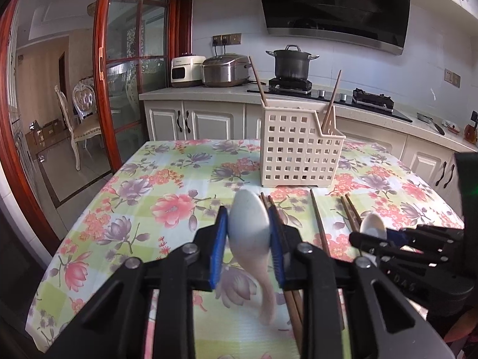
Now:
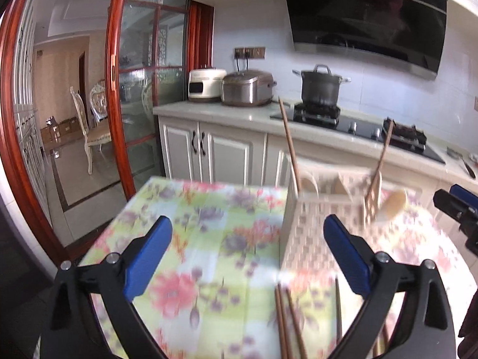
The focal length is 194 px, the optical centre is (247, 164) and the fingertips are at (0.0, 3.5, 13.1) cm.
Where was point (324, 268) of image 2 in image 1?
[299, 184]
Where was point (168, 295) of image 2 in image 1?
[169, 211]
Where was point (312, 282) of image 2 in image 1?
[290, 194]
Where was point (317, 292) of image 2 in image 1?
[296, 200]
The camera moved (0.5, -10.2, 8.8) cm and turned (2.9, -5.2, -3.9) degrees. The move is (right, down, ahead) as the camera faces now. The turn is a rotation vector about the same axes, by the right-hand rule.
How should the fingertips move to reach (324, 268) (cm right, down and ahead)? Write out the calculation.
Same point in image 1: (299, 184)
Lens distortion: too large to triangulate
Depth by eye ≈ 25.0 cm
Right of the camera ≈ 11.9 cm
Down from the camera ≈ 16.0 cm
From the fingertips = (right, down, depth) − fingertips = (11.9, 16.0, 25.0) − (0.0, 3.5, 13.1) = (11.9, 12.5, 11.9) cm
Would closing now pinch that exact spot? no
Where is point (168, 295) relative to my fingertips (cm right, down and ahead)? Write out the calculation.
Same point in image 1: (169, 211)
Lens distortion: too large to triangulate
Depth by eye ≈ 20.9 cm
Right of the camera ≈ -11.1 cm
Down from the camera ≈ 18.4 cm
From the fingertips = (right, down, depth) − fingertips = (-11.1, 18.4, 20.9) − (0.0, 3.5, 13.1) = (-11.1, 14.9, 7.8) cm
Would closing now pinch that exact spot? no
